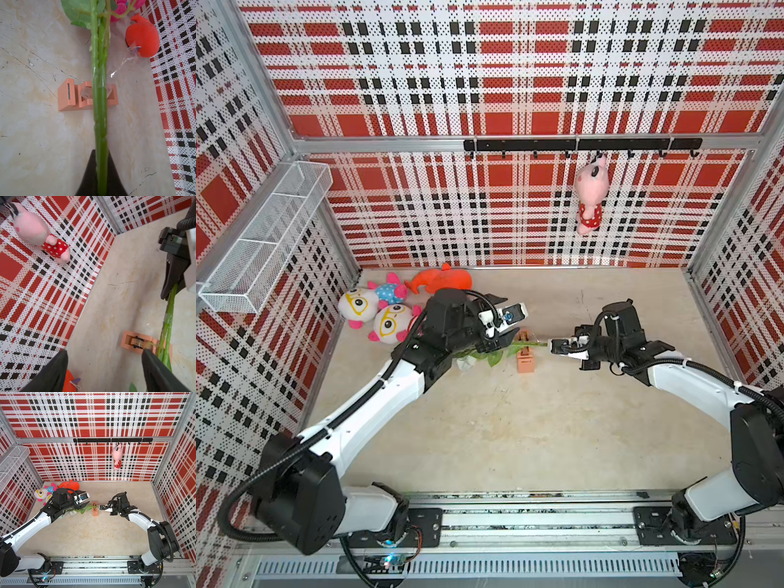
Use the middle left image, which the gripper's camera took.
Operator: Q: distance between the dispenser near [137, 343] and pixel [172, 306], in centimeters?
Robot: Somewhere around 15 cm.
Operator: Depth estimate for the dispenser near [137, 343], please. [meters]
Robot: 0.27 m or so.
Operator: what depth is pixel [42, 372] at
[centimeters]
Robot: 7 cm or so.
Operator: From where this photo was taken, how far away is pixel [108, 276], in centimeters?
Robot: Somewhere near 57 cm.
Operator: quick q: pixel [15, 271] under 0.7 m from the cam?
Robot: yes
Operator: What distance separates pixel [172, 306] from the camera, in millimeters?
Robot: Roughly 159 mm from the viewpoint.
